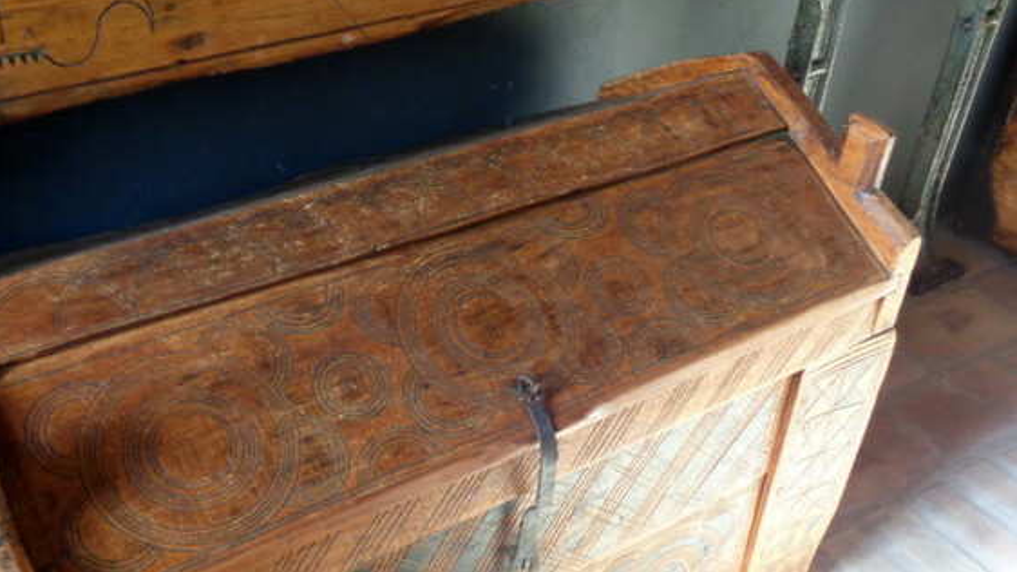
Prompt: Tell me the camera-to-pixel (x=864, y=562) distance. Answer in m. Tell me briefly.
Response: From the lens, pixel (x=864, y=562) is about 2.11 m away.

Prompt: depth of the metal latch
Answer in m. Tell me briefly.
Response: The metal latch is at a depth of 1.52 m.

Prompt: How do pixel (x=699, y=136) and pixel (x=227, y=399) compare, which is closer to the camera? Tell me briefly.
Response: Looking at pixel (x=699, y=136) and pixel (x=227, y=399), the camera sits closer to pixel (x=227, y=399).

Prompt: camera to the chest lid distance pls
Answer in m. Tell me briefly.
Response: The chest lid is at a depth of 1.51 m.

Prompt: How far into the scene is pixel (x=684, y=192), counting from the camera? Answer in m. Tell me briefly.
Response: Pixel (x=684, y=192) sits 1.67 m from the camera.

